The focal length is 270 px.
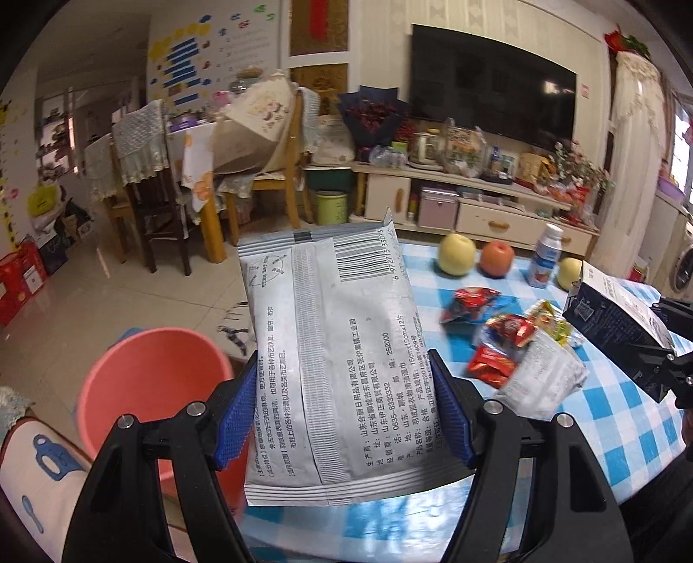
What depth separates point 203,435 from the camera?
6.2 centimetres

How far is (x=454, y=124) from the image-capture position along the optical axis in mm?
1243

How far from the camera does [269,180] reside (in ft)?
4.301

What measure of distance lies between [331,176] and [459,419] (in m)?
1.647

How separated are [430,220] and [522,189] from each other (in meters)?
0.670

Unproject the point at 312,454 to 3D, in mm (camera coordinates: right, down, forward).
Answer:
(-13, 63, 85)

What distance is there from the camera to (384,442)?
8.8 cm

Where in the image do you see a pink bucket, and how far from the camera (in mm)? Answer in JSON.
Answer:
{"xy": [152, 381], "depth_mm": 297}

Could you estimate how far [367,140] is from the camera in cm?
138.4

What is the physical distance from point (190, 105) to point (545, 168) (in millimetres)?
2744

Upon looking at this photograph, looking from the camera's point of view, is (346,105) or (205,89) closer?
(346,105)

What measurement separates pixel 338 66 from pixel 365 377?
188.9cm

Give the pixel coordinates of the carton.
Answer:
[615, 316]

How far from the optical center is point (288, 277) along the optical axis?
0.400ft

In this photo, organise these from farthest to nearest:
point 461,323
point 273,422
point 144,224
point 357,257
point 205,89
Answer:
point 205,89 → point 144,224 → point 461,323 → point 357,257 → point 273,422

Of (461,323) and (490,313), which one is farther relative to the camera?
(461,323)

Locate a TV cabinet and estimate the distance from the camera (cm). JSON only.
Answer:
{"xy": [477, 208], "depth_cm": 139.2}

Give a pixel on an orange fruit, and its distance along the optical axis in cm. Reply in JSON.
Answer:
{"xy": [496, 260], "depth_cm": 47.6}

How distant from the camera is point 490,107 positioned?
4.048 ft

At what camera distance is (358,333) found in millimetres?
107

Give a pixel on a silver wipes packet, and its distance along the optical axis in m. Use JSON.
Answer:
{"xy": [329, 347], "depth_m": 0.104}

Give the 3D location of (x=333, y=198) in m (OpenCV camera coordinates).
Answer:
(-0.093, -0.550, 1.597)

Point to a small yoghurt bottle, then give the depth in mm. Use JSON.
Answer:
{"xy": [546, 262], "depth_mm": 438}
